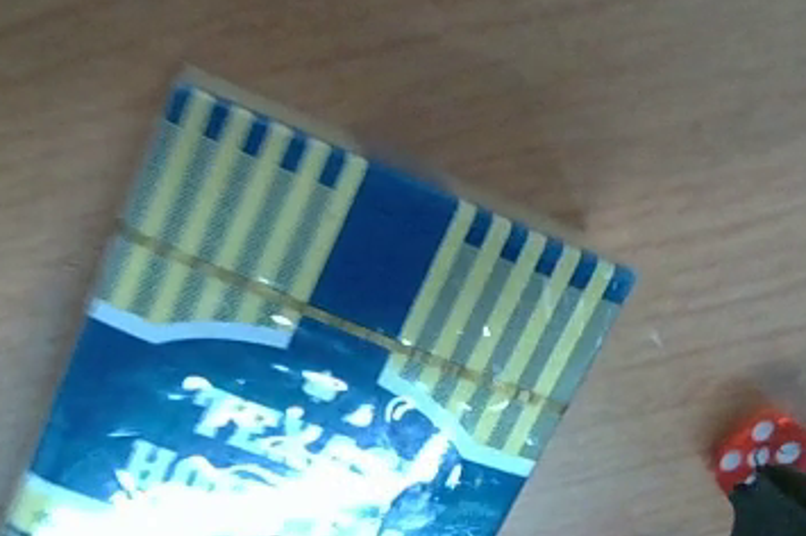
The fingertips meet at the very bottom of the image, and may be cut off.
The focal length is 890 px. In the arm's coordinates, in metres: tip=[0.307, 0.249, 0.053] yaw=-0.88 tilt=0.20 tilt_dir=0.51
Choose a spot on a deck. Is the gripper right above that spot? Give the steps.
Deck: at (294, 493)
Where the gripper would land: (298, 415)
Gap right in the image ≈ -0.001 m
Gap up in the image ≈ -0.011 m
Image right, in the arm's axes = (cos(yaw), sin(yaw)) = (cos(-0.88), sin(-0.88)) = (0.637, -0.771)
Image up, in the arm's axes = (-sin(yaw), cos(yaw)) = (0.771, 0.637)
Move = gap right × image right + gap up × image up = -0.001 × (0.637, -0.771) + (-0.011) × (0.771, 0.637) = (-0.009, -0.006) m
New position = tip + move = (0.307, 0.249) + (-0.009, -0.006) = (0.298, 0.243) m
Distance to move = √((-0.009)² + (-0.006)²) = 0.011 m
Lined up (within 0.02 m)? 0.011 < 0.02, so yes
